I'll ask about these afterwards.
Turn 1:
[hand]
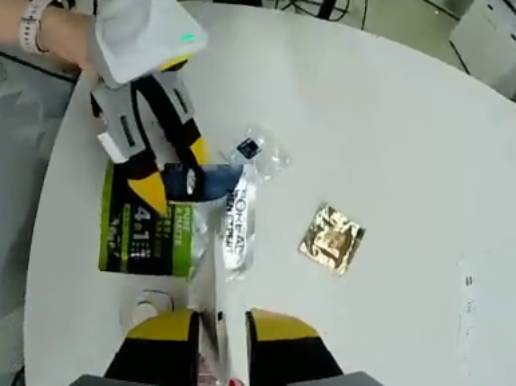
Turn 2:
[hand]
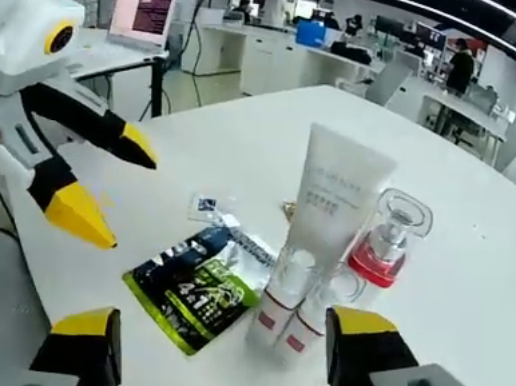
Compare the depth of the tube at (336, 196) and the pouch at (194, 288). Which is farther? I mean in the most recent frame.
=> the pouch
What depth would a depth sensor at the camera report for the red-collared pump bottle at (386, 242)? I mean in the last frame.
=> approximately 16.2 centimeters
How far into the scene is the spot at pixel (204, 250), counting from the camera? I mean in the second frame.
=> approximately 31.4 centimeters
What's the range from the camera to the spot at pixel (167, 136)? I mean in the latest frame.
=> approximately 52.2 centimeters
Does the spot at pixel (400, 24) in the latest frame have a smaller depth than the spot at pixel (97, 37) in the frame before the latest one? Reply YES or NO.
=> NO
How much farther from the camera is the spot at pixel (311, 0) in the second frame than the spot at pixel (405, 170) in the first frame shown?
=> 425.5 centimeters
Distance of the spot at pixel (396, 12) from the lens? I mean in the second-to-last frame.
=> approximately 191.5 centimeters
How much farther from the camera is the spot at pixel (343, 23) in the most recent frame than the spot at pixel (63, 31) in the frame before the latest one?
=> 459.2 centimeters
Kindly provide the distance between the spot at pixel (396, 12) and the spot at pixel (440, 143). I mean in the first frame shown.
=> approximately 231.9 centimeters
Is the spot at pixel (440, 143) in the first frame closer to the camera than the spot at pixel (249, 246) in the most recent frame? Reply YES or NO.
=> NO
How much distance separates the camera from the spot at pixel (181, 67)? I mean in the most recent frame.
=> approximately 350.2 centimeters
